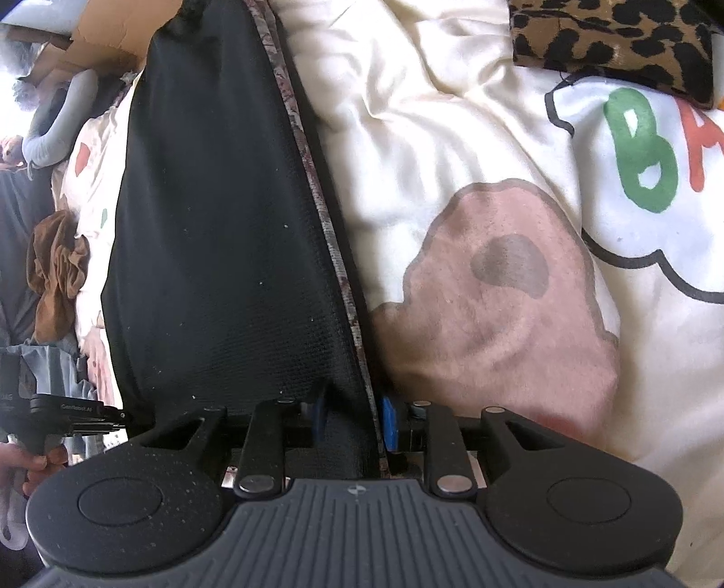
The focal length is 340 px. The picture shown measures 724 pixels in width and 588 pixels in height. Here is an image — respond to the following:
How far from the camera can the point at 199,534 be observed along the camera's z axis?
39 mm

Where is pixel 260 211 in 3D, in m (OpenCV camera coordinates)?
(-0.046, -0.045, 0.148)

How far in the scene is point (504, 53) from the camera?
0.103 m

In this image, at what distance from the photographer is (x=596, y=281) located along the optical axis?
3.54 inches

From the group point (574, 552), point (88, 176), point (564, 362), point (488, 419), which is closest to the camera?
point (574, 552)

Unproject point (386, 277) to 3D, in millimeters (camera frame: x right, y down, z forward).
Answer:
(11, -13, 144)

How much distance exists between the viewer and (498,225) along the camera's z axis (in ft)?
0.377

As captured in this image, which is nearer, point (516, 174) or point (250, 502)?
point (250, 502)

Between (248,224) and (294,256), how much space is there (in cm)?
3.6

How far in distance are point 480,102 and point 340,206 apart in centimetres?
8.1

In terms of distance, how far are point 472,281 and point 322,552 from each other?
0.356 ft

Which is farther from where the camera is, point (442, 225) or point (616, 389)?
point (442, 225)

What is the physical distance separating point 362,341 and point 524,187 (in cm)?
8.5

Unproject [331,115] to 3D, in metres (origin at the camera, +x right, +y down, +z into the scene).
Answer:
(-0.015, -0.105, 0.162)

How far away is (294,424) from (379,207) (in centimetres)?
9.8

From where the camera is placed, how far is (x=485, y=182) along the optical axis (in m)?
0.115

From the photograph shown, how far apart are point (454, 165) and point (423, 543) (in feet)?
0.412

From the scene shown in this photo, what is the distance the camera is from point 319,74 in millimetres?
168

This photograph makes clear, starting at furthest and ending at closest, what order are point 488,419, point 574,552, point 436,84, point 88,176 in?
point 88,176 → point 436,84 → point 488,419 → point 574,552

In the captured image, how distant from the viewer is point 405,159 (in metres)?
0.135

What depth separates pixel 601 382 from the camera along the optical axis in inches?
3.56

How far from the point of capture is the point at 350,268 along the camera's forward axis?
5.80 inches
